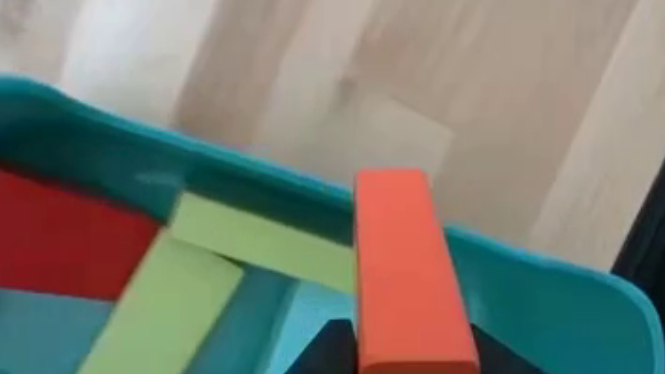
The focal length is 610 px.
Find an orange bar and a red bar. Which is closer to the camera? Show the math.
Orange bar: at (406, 344), depth ≈ 7.6 cm
Red bar: at (29, 232), depth ≈ 15.9 cm
Comparison: 7.6 < 15.9
Answer: orange bar
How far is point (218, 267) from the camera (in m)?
0.200
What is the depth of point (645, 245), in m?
0.259
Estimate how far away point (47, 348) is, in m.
0.205
